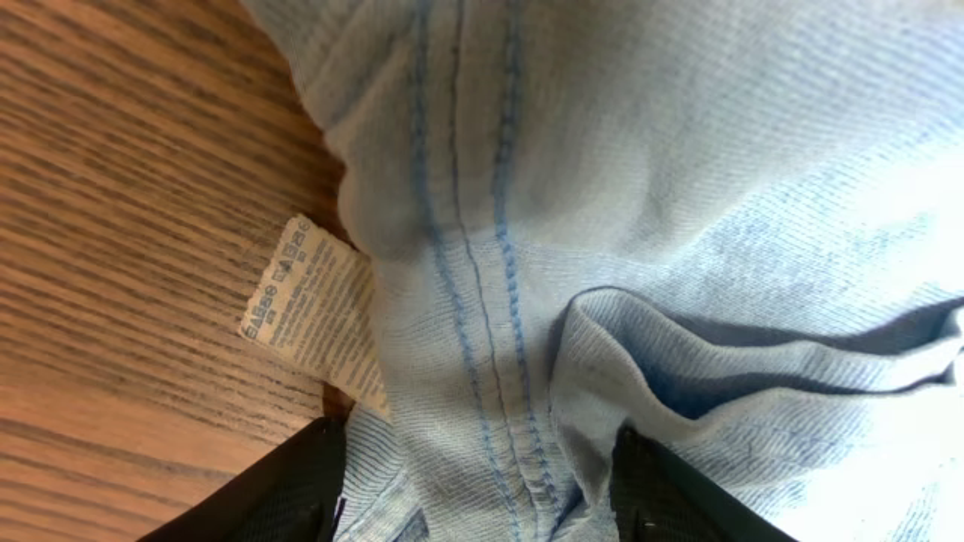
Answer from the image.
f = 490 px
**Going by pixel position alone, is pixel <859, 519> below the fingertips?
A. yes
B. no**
A.

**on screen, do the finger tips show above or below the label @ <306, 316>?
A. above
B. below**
B.

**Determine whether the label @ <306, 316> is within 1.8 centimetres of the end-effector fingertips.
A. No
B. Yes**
A.

